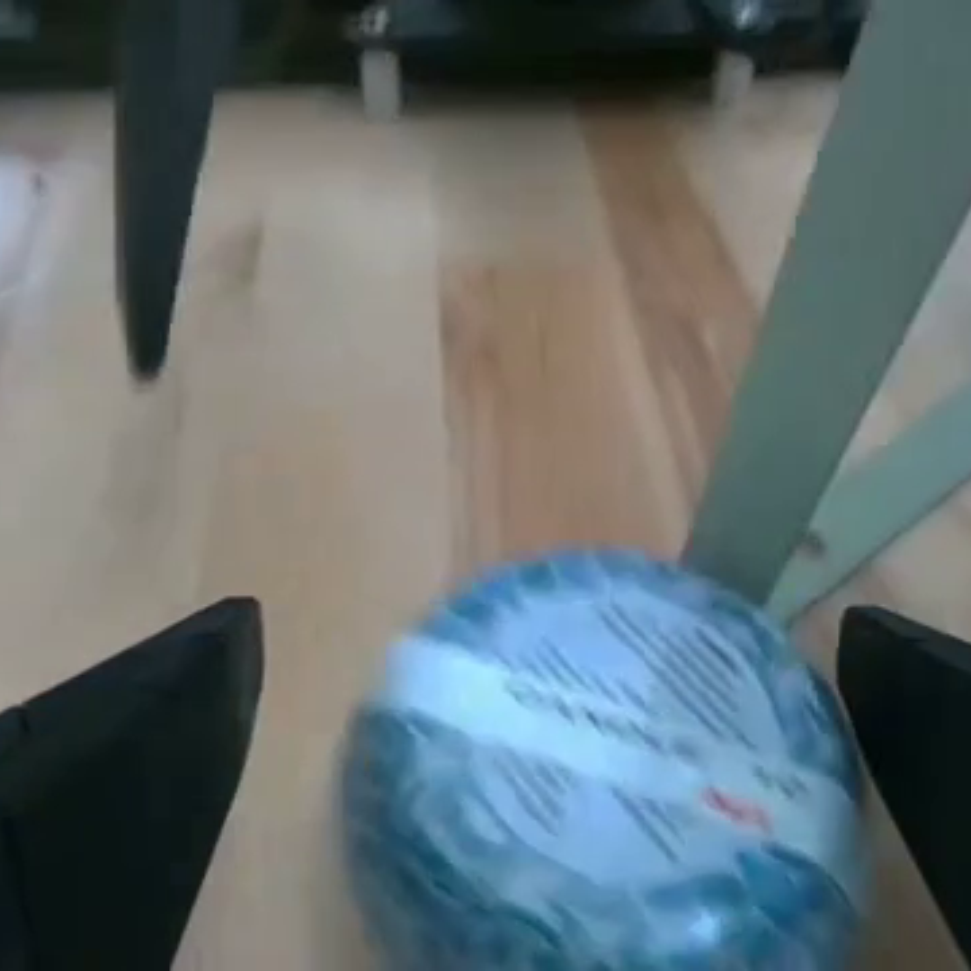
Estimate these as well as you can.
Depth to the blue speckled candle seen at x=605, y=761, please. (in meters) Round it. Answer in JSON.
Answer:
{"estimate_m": 0.09}
